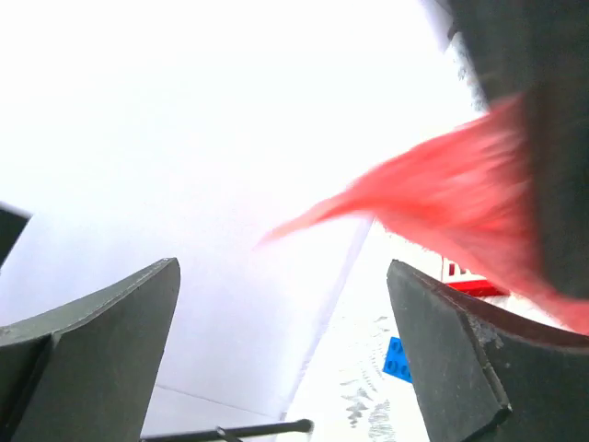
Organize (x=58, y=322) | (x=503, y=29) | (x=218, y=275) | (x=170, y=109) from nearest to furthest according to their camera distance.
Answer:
(x=503, y=29) < (x=58, y=322) < (x=170, y=109) < (x=218, y=275)

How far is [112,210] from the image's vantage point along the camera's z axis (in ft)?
1.582

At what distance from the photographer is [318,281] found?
61.1 cm

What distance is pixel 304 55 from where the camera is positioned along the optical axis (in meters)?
0.568

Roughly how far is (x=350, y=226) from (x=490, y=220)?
0.553m

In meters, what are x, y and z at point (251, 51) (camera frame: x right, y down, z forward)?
(-0.053, -0.258, 0.536)

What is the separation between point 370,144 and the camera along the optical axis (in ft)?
2.065

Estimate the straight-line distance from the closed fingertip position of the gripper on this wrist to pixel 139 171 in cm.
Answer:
40.5

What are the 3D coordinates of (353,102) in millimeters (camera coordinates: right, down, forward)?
(113, -206, 611)

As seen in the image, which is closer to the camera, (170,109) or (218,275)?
(170,109)

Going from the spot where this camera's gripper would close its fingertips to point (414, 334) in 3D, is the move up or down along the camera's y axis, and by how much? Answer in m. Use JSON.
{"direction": "down", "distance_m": 0.019}

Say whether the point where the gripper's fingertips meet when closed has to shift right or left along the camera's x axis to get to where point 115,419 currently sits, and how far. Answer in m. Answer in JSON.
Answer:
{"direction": "left", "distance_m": 0.045}

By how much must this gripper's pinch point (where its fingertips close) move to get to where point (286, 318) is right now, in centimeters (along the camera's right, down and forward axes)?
(0.0, 13.6, 44.5)

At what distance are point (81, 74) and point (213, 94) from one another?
17.0 centimetres

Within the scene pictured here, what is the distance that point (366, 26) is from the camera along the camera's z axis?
606 millimetres

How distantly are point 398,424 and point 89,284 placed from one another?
0.428 metres

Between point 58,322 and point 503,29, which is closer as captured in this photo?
point 503,29

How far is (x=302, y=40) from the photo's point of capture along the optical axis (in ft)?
1.853

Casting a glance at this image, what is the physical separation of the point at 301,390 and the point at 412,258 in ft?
0.940

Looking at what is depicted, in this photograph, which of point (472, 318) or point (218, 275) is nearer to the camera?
point (472, 318)

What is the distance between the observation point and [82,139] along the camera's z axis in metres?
0.461

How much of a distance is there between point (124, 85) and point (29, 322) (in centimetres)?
47.2

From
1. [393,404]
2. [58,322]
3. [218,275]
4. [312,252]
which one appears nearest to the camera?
[58,322]

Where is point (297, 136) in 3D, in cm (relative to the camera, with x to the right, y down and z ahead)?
(1.7, -14.0, 57.6)

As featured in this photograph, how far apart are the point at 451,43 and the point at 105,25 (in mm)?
554

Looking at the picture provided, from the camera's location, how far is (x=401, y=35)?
0.634 m

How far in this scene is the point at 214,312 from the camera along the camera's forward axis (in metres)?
0.548
